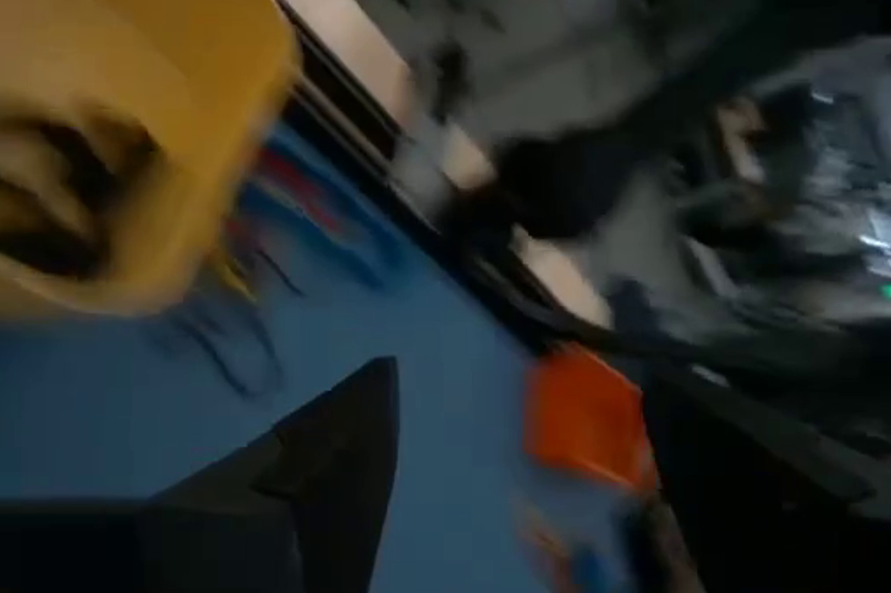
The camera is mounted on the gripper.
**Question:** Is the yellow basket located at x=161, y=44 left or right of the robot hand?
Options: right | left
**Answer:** left

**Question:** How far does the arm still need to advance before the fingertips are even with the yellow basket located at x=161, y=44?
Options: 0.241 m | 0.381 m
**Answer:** 0.241 m

